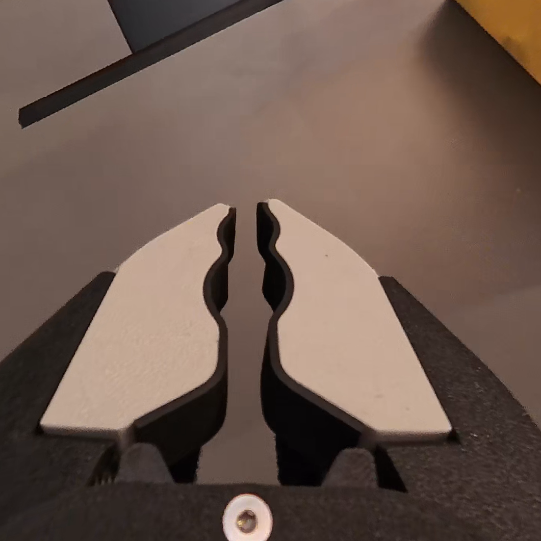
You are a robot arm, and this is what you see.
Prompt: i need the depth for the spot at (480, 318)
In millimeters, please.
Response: About 334mm from the camera.

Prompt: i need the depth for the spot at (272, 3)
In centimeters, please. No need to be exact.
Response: Maybe 40cm.

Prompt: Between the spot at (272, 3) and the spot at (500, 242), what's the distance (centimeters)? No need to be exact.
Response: Close to 32cm.

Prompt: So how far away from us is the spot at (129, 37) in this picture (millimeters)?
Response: Around 413mm.

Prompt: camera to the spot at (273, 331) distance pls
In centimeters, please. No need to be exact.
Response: Roughly 8cm from the viewpoint.

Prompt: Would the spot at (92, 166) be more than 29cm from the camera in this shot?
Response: yes

